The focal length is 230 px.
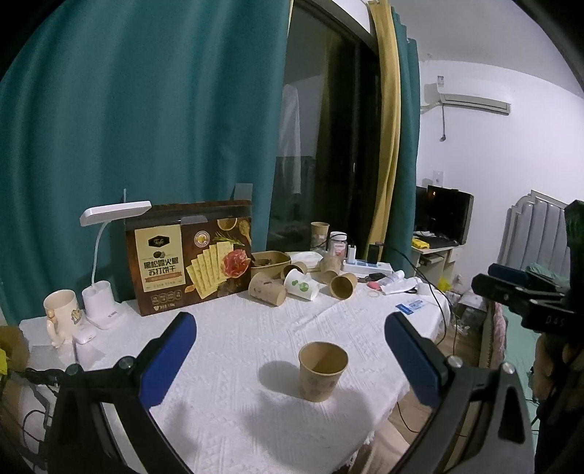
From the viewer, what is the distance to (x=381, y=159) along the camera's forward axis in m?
1.101

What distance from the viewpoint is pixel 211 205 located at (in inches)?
20.23

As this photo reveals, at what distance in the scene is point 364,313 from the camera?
55.7 centimetres

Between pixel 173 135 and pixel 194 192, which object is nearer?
pixel 173 135

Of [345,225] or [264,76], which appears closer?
[264,76]

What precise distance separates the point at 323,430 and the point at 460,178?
2.311 meters

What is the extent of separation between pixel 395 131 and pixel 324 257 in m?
0.874

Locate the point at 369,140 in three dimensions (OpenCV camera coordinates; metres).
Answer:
(0.484, -0.654, 1.175)

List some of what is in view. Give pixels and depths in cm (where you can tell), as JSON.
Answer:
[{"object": "white tablecloth", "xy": [237, 328], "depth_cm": 47.5}, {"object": "brown paper cup", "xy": [321, 370]}, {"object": "cracker box", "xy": [190, 260], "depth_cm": 50.9}]

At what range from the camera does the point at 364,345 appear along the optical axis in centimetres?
43.8

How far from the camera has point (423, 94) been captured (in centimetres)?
166.6

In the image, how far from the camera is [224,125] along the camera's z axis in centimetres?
56.4

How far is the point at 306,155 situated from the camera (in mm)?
1491

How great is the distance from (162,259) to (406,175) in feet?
4.082

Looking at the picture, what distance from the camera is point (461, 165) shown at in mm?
1584

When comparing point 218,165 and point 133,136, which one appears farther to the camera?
point 218,165

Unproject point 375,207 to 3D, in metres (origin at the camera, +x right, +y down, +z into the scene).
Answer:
(0.481, -0.230, 1.173)

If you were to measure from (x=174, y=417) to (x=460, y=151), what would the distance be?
2.573 m
